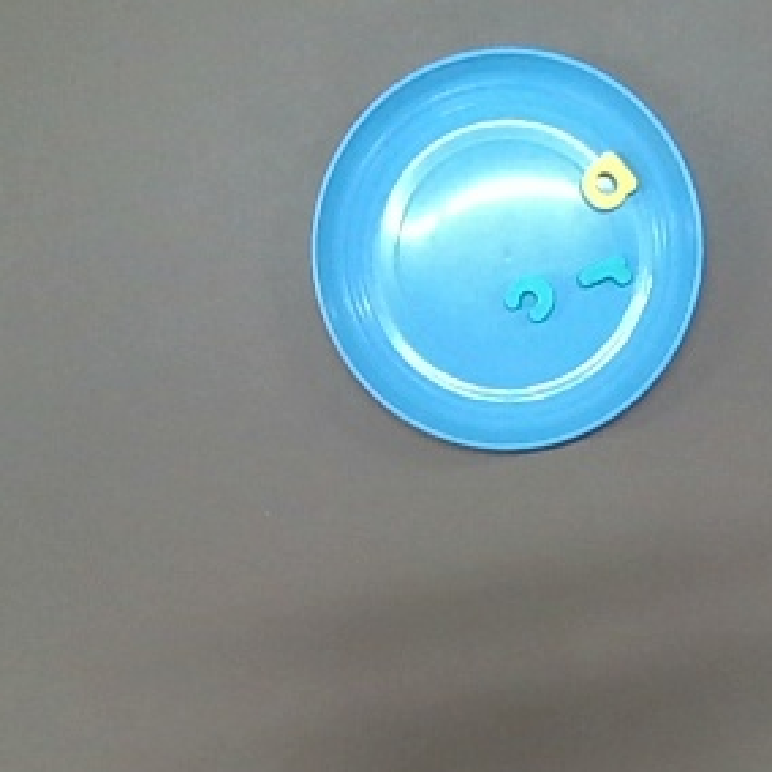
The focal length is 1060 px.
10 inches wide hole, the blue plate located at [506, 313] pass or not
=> yes
